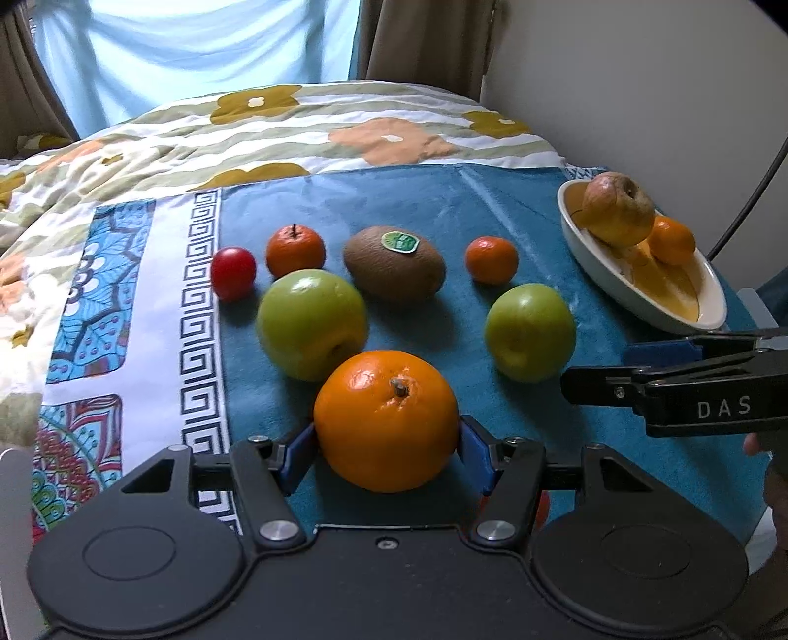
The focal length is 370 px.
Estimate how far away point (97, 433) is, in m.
0.151
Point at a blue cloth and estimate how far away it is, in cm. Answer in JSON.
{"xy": [452, 205], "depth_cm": 30.6}
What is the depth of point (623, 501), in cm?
6.3
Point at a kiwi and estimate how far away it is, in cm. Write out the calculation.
Location: (392, 276)
Edge pixels: (345, 245), (442, 284)
Size in pixels = sqrt((442 - 345)^2 + (284 - 245)^2) = 105 px
Physical size: about 6.3 cm
Depth = focal length * physical size / size in pixels = 370 * 6.3 / 105 = 22.2 cm
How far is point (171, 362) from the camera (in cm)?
18.6
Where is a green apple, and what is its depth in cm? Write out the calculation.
Location: (310, 323)
Edge pixels: (267, 355), (354, 287)
Size in pixels = sqrt((354 - 267)^2 + (355 - 287)^2) = 110 px
Physical size: about 5.2 cm
Depth = focal length * physical size / size in pixels = 370 * 5.2 / 110 = 17.5 cm
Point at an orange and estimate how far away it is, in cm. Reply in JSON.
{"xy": [387, 414], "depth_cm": 12.5}
